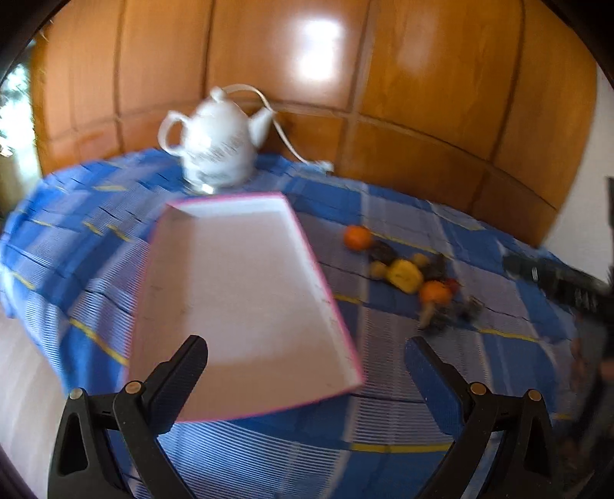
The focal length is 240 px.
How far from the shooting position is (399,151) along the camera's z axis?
492 millimetres

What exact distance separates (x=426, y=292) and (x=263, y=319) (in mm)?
202

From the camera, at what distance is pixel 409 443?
0.15 m

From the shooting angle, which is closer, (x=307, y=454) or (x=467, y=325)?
(x=307, y=454)

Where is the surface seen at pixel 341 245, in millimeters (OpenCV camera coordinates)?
(53, -31, 336)

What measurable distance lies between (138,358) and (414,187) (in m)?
0.65

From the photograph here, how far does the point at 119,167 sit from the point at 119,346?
0.64 metres

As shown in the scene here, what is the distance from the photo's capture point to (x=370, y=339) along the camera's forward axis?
22.8 cm

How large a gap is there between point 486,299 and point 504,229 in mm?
448

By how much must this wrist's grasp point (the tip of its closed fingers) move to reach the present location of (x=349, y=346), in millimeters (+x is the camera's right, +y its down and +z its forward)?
(39, 35, 69)

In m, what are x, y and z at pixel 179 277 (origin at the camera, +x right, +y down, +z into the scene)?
(-0.146, 0.012, 0.245)

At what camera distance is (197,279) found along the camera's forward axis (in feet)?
0.81

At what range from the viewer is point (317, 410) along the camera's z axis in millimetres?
169

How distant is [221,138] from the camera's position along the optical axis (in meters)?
0.35

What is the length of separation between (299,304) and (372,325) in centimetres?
8.1

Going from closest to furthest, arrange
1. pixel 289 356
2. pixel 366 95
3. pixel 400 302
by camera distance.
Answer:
pixel 289 356 < pixel 400 302 < pixel 366 95

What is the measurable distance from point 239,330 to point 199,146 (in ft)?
1.08

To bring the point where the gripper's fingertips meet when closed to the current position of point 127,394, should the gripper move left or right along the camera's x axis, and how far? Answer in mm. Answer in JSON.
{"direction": "left", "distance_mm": 60}

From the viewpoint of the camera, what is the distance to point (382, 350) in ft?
0.72

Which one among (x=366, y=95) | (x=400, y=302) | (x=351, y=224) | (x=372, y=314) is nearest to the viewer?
(x=372, y=314)

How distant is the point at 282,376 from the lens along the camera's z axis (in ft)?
0.61

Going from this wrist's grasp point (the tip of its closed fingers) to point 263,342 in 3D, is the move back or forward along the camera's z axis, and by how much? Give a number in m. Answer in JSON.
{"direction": "forward", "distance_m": 0.076}

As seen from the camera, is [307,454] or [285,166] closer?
[307,454]

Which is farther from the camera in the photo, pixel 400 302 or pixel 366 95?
pixel 366 95

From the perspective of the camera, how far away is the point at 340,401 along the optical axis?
6.94 inches

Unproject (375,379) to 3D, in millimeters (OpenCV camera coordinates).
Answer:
(65, 103, 194)

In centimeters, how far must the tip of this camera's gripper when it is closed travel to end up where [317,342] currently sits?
9.1
